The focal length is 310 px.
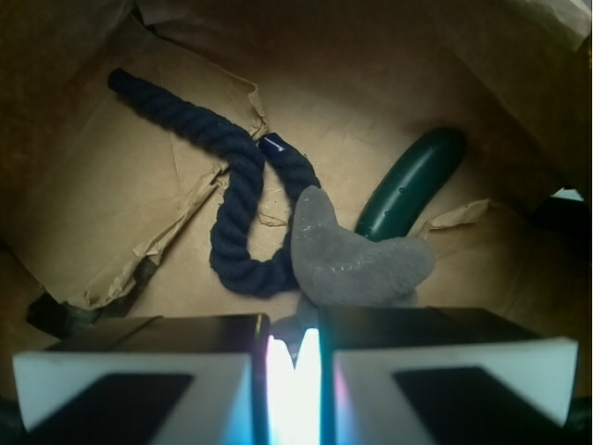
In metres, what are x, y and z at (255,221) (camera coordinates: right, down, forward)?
(-0.013, -0.003, 0.153)

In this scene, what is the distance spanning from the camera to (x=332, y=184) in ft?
0.500

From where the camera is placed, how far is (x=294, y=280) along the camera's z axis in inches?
5.49

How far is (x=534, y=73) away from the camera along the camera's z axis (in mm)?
85

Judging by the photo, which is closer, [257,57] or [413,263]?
[413,263]

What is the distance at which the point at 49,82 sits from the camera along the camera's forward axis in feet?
0.477

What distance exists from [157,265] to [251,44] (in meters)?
0.124

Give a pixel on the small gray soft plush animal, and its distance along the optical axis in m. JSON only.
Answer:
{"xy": [357, 255], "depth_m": 0.106}

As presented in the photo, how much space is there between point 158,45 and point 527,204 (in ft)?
0.686

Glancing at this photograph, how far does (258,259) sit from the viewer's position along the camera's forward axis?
0.149 metres

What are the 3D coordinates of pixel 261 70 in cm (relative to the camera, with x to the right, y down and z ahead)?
(-1.1, -8.4, 16.1)

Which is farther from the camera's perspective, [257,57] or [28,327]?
[257,57]

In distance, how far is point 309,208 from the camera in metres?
0.126

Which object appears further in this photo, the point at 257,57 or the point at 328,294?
the point at 257,57

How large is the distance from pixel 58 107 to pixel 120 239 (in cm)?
8.2

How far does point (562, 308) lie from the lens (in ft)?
0.382

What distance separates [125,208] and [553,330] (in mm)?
206

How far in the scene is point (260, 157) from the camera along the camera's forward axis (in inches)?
5.68
